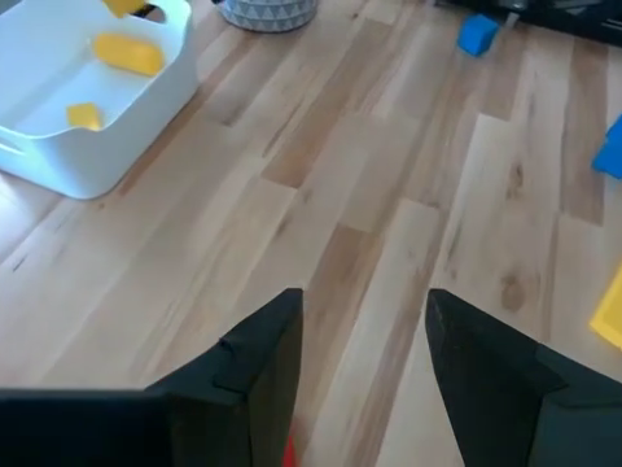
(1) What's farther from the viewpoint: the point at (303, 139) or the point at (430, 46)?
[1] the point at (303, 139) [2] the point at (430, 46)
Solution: 2
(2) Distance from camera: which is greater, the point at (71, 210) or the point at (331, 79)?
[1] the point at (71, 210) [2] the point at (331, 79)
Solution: 2
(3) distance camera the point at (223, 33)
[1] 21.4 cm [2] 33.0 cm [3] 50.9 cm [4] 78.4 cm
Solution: 3
